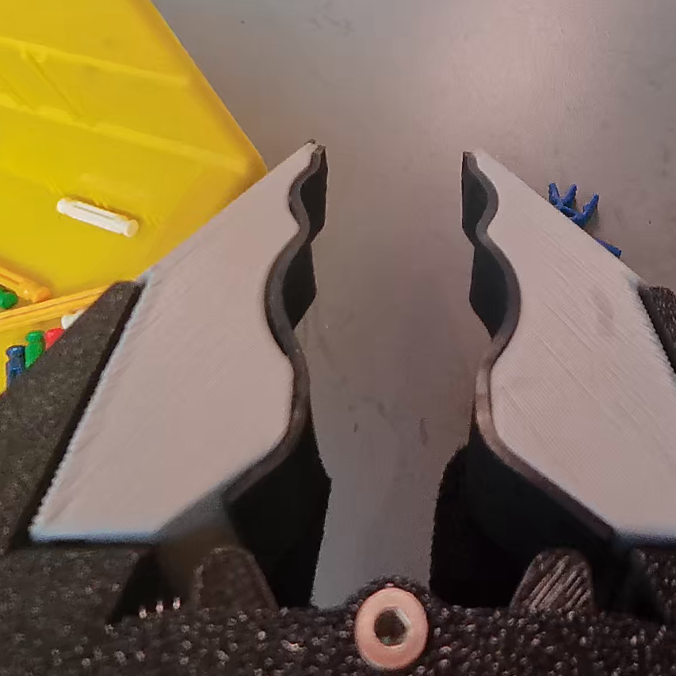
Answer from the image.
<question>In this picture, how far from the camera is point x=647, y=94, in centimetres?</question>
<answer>20.0 centimetres</answer>
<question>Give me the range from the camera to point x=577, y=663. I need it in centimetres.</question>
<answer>5.4 centimetres</answer>
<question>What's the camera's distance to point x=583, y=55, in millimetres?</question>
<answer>213 millimetres</answer>
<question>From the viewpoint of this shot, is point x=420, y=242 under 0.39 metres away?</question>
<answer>Yes</answer>
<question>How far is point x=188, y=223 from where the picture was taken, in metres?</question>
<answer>0.171 metres</answer>
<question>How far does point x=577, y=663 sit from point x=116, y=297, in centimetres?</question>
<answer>7.3 centimetres</answer>
